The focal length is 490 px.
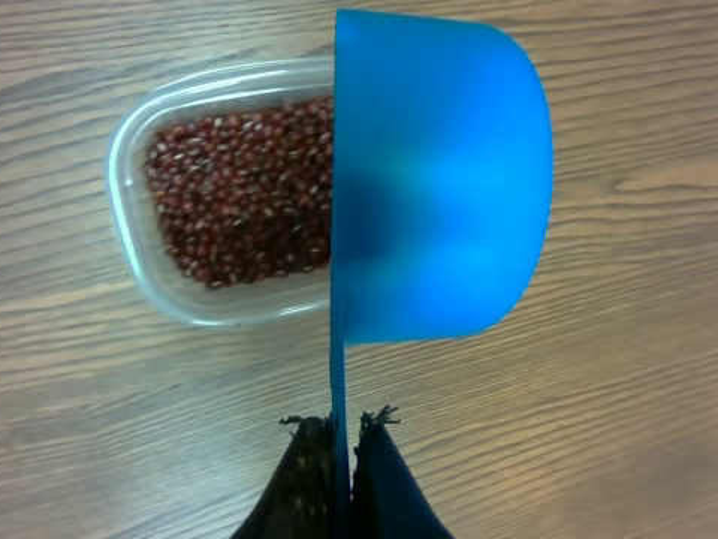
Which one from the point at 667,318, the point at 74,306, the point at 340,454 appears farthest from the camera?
the point at 667,318

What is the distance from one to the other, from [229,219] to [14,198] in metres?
0.121

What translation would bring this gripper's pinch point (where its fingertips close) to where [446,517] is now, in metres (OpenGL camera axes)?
(0.070, -0.163, -0.291)

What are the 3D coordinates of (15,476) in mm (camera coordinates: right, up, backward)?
(-213, -128, -298)

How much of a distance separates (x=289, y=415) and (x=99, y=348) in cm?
12.9

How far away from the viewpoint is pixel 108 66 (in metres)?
0.263

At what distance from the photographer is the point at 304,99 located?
257mm

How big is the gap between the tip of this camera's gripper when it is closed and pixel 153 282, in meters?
0.164

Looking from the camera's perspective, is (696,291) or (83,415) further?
(696,291)

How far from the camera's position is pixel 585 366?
388 millimetres

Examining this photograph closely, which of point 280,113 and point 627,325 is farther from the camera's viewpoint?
point 627,325

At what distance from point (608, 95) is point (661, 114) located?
5.0 centimetres

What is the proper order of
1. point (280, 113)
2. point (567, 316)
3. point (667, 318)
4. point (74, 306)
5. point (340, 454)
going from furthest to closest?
point (667, 318)
point (567, 316)
point (74, 306)
point (280, 113)
point (340, 454)

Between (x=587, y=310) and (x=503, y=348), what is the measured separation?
0.075 meters

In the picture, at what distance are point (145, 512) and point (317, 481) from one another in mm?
320

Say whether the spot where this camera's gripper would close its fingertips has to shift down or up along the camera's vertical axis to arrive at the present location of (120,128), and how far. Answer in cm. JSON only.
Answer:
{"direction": "up", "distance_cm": 9.5}

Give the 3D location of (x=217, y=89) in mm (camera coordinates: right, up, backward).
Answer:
(-63, 81, -216)

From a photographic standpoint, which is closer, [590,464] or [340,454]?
[340,454]

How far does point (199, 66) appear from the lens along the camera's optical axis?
10.80 inches

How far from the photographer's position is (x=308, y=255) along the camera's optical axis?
0.919 ft

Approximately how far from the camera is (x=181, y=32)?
0.268m

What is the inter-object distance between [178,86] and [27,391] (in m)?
0.210

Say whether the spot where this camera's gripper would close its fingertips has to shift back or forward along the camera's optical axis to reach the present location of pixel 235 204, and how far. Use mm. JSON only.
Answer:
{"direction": "forward", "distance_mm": 171}

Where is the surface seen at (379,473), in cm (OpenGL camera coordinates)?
(0.3, -2.9, -6.9)

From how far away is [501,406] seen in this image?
0.376m

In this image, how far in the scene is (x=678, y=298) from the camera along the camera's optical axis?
0.397m

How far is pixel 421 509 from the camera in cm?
6.1
